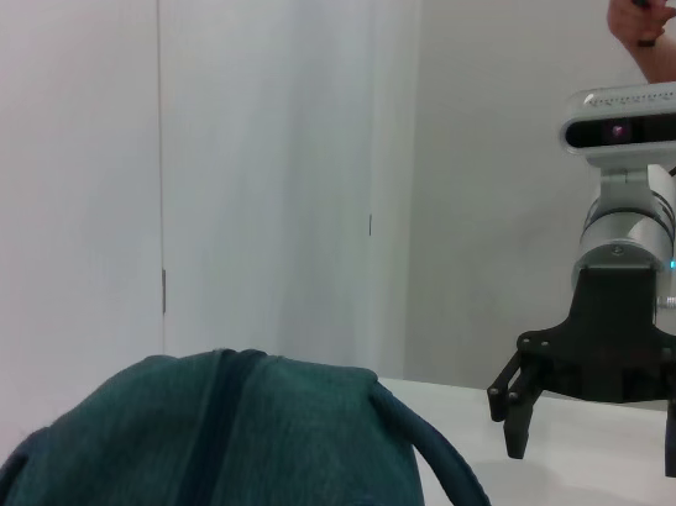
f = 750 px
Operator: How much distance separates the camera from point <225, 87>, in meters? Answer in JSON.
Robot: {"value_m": 0.82}
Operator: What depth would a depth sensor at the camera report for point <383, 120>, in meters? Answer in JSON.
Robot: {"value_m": 1.47}
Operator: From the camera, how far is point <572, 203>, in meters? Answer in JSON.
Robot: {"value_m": 1.66}
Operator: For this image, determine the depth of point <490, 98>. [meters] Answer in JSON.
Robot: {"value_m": 1.69}
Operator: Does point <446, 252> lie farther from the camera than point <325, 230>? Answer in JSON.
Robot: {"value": true}
